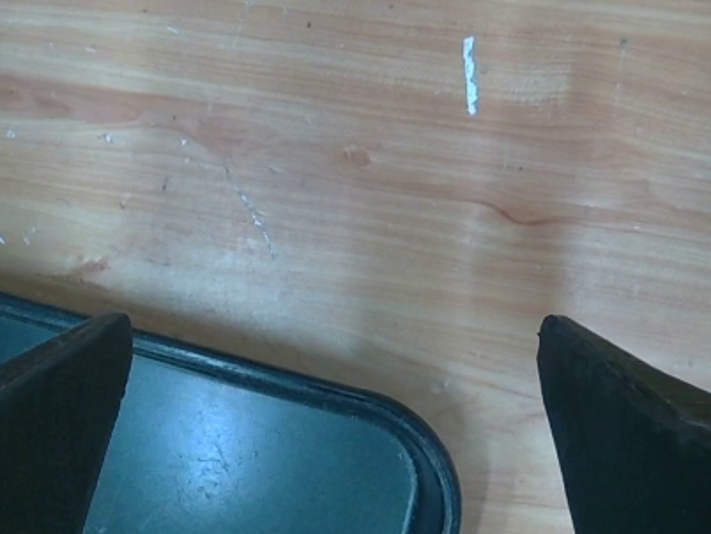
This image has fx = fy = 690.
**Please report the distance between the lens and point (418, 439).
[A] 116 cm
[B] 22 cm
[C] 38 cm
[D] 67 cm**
[B] 22 cm

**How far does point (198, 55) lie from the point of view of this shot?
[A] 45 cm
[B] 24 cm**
[B] 24 cm

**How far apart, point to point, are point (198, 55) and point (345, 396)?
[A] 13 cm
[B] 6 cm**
[A] 13 cm

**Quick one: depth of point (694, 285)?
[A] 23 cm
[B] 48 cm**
[A] 23 cm

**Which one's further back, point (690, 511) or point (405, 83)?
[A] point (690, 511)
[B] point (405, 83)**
[B] point (405, 83)

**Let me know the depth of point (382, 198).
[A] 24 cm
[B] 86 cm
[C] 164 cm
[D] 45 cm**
[A] 24 cm

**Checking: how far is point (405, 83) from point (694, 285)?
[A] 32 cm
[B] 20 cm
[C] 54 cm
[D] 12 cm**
[D] 12 cm

